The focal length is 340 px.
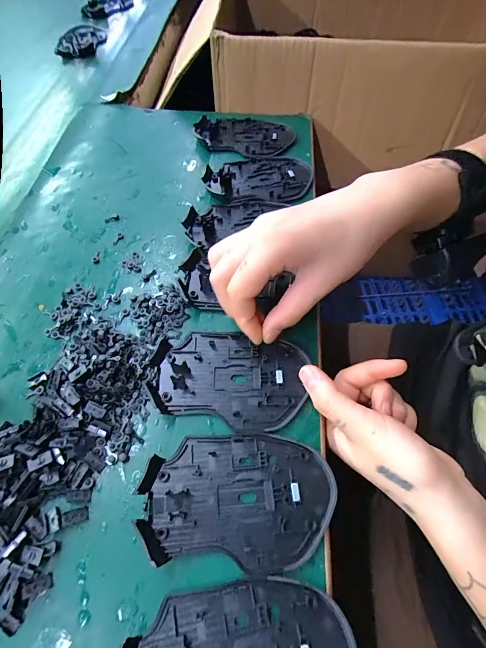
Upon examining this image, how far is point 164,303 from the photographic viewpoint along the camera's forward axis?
0.279 metres

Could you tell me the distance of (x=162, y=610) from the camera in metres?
0.180

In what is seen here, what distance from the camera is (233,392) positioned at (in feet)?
0.795

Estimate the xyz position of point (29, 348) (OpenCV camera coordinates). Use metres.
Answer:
(-0.165, 0.019, 0.259)

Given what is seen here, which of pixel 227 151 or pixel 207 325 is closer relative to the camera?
pixel 207 325

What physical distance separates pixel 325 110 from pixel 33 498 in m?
0.493

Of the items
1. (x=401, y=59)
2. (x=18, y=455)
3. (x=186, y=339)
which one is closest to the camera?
(x=18, y=455)

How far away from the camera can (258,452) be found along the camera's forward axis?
0.220 metres

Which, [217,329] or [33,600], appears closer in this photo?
[33,600]

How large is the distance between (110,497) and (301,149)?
1.290 feet

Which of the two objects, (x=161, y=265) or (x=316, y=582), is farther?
(x=161, y=265)

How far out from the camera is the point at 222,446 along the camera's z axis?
0.223 m

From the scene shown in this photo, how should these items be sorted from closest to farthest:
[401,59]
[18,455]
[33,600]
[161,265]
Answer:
[33,600] → [18,455] → [161,265] → [401,59]

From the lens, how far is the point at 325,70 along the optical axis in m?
0.387

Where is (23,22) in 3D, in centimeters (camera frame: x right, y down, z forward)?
(-79.4, -109.3, 121.8)

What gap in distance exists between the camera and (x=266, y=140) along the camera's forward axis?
1.307 ft

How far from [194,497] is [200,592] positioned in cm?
4.7

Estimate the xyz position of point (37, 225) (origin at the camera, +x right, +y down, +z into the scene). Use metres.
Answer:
(-0.199, -0.096, 0.327)

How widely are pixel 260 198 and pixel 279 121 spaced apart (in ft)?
0.479

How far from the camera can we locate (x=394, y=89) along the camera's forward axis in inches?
16.05

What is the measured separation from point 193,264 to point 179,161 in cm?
15.9

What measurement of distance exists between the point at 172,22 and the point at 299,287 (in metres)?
0.674

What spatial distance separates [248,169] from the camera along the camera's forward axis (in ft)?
1.216
